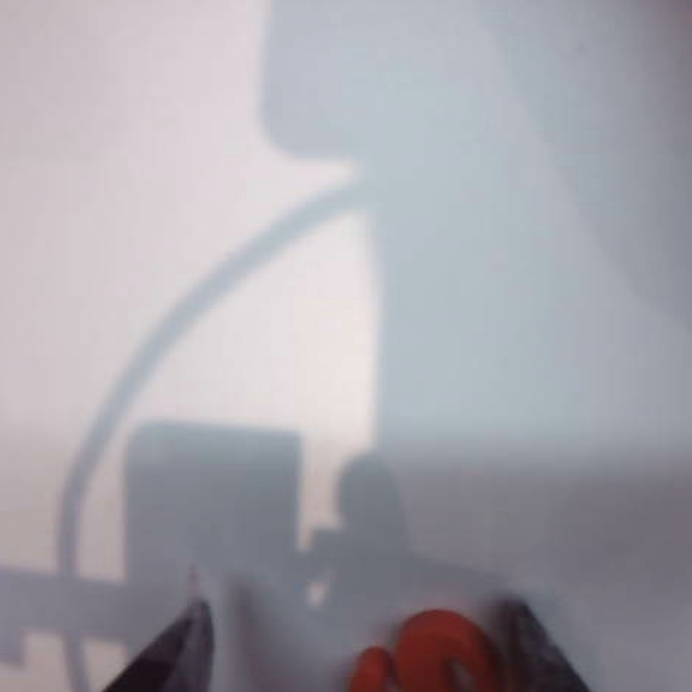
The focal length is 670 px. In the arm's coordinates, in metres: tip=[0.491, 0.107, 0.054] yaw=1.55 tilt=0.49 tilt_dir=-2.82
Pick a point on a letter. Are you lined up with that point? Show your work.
Letter: at (420, 670)
Going straight down, the gripper lands at: (378, 584)
Error right in the image ≈ 0.008 m
Error up in the image ≈ -0.011 m
Image right, in the arm's axes = (cos(yaw), sin(yaw)) = (cos(1.55), sin(1.55)) = (0.021, 1.000)
Image up, in the arm's axes = (-sin(yaw), cos(yaw)) = (-1.000, 0.021)
Move = error right × image right + error up × image up = 0.008 × (0.021, 1.000) + (-0.011) × (-1.000, 0.021) = (0.011, 0.008) m
Target = tip + move = (0.491, 0.107) + (0.011, 0.008) = (0.502, 0.115) m
Distance to move = √(0.011² + 0.008²) = 0.014 m
Lined up (within 0.02 m)? 0.014 < 0.02, so yes
